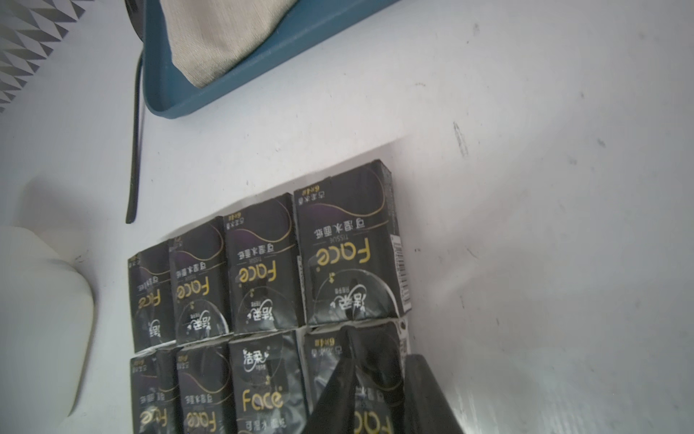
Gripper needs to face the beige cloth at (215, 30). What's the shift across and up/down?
Left 9.6 cm and up 12.1 cm.
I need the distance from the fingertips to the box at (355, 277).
3.1 cm.
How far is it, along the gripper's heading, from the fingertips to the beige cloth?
12.7 cm.
